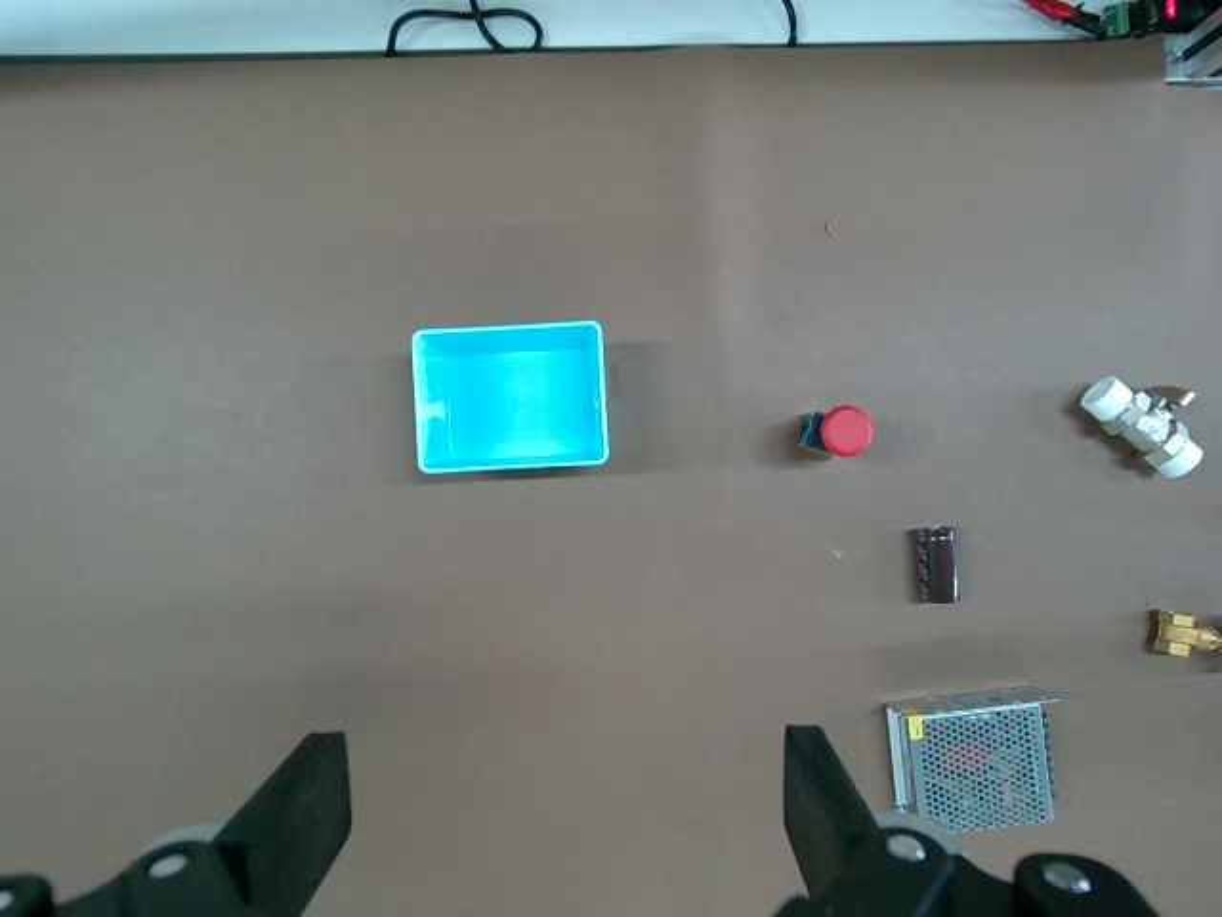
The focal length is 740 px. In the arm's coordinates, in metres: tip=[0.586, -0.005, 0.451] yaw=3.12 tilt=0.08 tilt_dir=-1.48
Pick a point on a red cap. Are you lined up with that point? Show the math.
Red cap: at (846, 430)
Spot straight below the gripper: (611, 533)
Gap right in the picture ≈ 0.179 m
Gap up in the picture ≈ 0.081 m
Picture right, in the arm's axes = (cos(yaw), sin(yaw)) = (cos(3.12), sin(3.12)) = (-1.000, 0.022)
Picture up, in the arm's axes = (-sin(yaw), cos(yaw)) = (-0.022, -1.000)
Move = gap right × picture right + gap up × picture up = 0.179 × (-1.000, 0.022) + 0.081 × (-0.022, -1.000) = (-0.181, -0.077) m
Goal = tip + move = (0.586, -0.005) + (-0.181, -0.077) = (0.405, -0.082) m
Distance to move = √((-0.181)² + (-0.077)²) = 0.197 m
Lined up (within 0.02 m)? 0.197 ≥ 0.02, so no
